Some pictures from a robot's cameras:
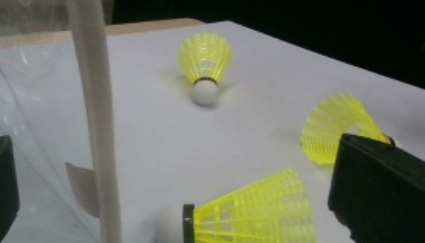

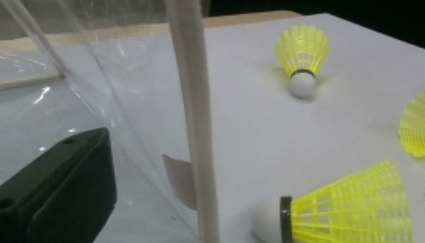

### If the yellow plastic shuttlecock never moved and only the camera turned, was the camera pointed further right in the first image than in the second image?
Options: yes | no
yes

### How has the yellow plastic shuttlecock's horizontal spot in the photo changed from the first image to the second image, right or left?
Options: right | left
right

